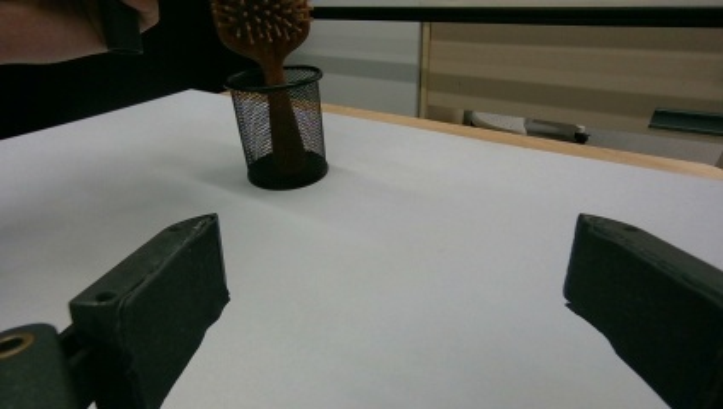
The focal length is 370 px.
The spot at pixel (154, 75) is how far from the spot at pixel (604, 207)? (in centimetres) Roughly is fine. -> 115cm
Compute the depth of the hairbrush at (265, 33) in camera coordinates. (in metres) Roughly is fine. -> 0.32m
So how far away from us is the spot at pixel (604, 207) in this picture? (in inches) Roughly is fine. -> 12in
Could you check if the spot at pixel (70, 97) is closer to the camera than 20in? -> no
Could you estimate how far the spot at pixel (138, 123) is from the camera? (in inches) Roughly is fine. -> 21in
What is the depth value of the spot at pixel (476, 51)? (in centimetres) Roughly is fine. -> 137cm
